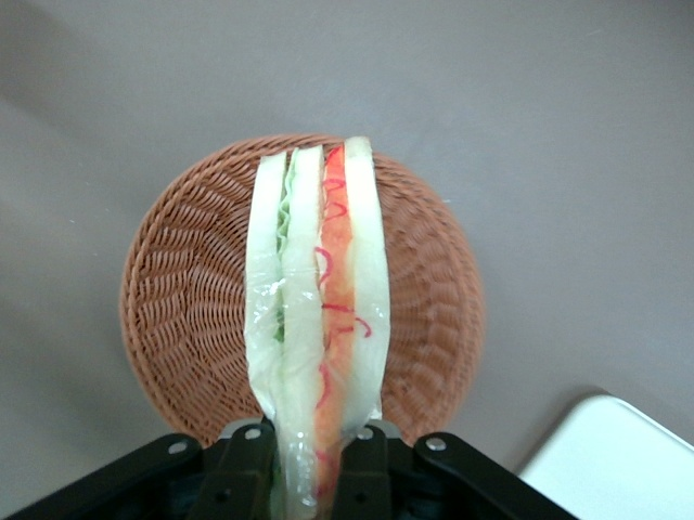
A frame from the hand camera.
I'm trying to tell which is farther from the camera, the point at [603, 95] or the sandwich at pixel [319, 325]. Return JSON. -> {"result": "point at [603, 95]"}
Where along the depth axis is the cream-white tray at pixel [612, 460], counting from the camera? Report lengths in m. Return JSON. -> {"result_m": 0.398}
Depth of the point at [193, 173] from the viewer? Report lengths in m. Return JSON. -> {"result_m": 0.320}
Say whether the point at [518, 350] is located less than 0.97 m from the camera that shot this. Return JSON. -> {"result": true}
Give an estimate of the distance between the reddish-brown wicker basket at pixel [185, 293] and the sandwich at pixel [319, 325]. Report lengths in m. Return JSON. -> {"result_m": 0.294}
